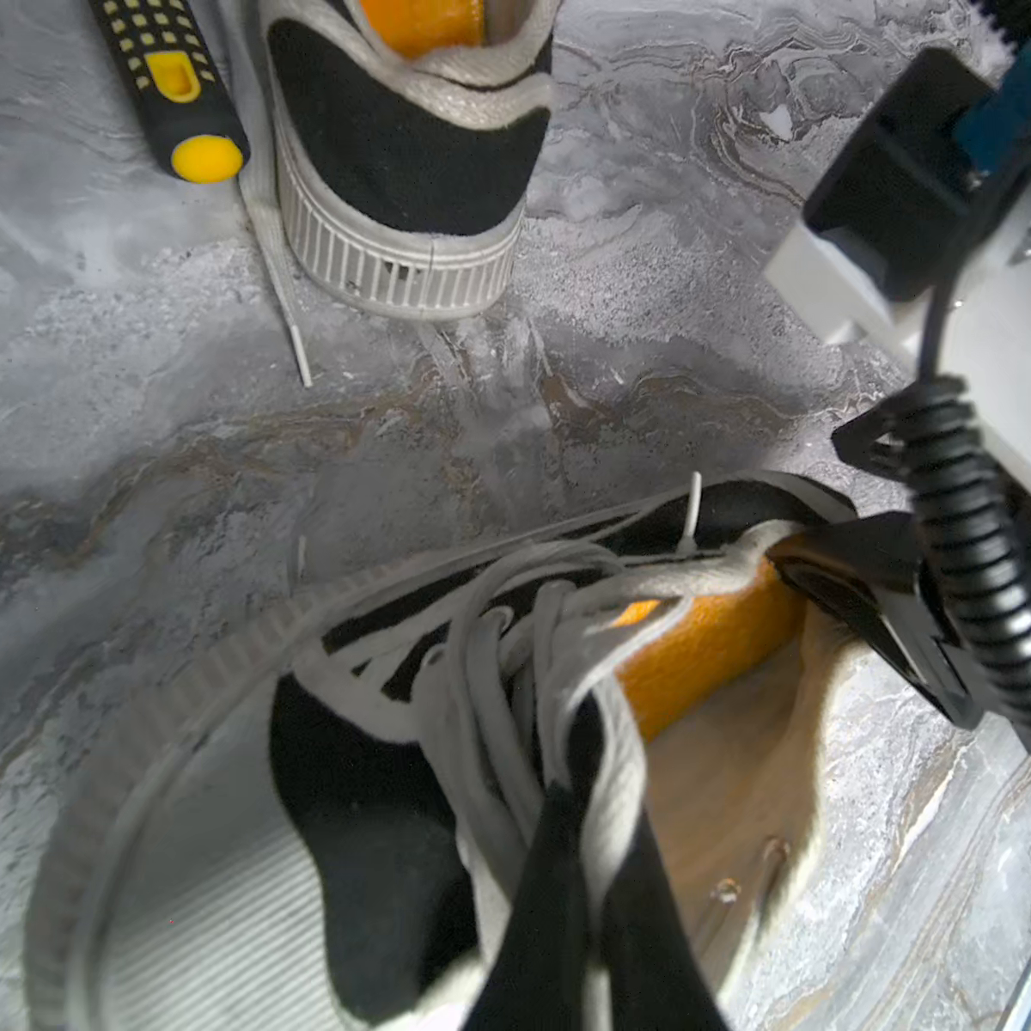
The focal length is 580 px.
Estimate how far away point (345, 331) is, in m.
0.192
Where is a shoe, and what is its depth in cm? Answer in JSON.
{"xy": [410, 141], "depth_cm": 14.1}
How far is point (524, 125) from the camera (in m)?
0.159
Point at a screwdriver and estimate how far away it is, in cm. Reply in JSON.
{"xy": [180, 109], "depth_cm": 15.8}
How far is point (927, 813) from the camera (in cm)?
26.7
